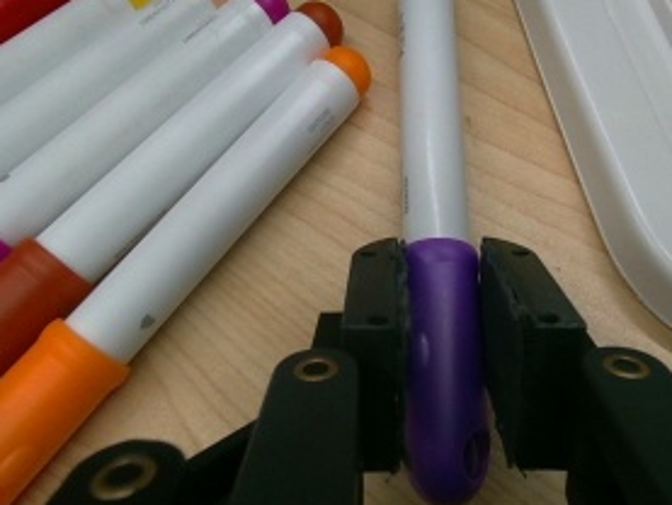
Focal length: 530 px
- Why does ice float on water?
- Ice floats because it is less dense than liquid water.
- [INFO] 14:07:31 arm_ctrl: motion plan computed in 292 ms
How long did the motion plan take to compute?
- 292 ms
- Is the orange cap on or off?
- on
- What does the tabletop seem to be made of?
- wood
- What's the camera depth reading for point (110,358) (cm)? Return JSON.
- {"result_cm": 10.9}
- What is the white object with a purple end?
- a marker pen
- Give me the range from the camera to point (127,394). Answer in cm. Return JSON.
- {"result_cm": 11.6}
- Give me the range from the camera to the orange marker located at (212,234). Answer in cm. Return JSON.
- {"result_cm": 11.7}
